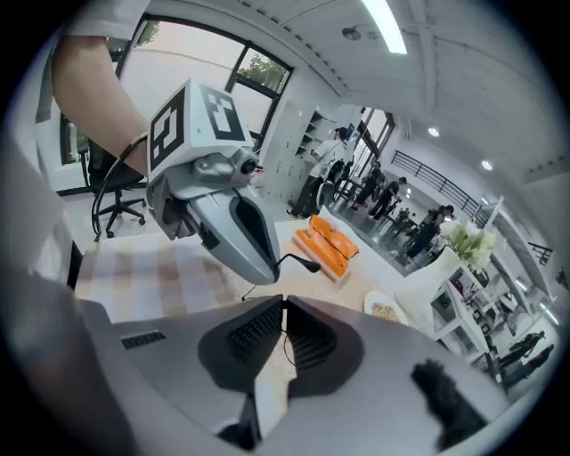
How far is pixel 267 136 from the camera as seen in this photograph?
2.21 metres

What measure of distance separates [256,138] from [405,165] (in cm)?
553.0

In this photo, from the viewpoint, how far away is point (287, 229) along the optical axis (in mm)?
385

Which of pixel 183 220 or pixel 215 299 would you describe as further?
pixel 215 299

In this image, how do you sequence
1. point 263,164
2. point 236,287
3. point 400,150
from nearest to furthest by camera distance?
point 236,287 < point 263,164 < point 400,150

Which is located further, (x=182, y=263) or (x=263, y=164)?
(x=263, y=164)

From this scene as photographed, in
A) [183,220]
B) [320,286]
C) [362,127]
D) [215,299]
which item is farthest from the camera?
[362,127]

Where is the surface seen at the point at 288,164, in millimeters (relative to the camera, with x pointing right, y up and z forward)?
(5, 1135, 2213)

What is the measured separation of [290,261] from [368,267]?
278 mm

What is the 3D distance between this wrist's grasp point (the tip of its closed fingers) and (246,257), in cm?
4.2

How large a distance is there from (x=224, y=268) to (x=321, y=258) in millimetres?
200

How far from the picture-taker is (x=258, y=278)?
125 mm

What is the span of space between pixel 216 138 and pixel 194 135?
0.02 metres

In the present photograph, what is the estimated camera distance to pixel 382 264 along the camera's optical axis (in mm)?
448

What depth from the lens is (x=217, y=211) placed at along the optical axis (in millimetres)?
109

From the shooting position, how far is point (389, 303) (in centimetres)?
26.2

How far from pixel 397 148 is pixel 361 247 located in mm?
6274

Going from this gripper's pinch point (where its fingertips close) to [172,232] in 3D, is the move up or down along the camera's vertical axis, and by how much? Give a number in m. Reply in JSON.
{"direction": "up", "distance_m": 0.049}

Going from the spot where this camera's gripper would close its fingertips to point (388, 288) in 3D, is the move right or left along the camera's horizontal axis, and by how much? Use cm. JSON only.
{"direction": "right", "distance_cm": 31.6}

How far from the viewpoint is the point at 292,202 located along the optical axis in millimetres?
2955

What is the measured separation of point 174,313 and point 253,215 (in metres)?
0.16

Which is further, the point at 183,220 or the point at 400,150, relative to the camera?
the point at 400,150

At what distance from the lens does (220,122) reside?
9.2cm

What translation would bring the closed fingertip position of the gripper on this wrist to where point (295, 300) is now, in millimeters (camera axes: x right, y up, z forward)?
(12, 6, -25)

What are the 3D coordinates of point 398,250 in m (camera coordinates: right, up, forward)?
(2.627, -0.517, 2.628)

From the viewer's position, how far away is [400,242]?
298.9cm

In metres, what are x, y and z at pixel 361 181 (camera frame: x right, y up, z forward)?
(2.203, 1.435, 3.608)
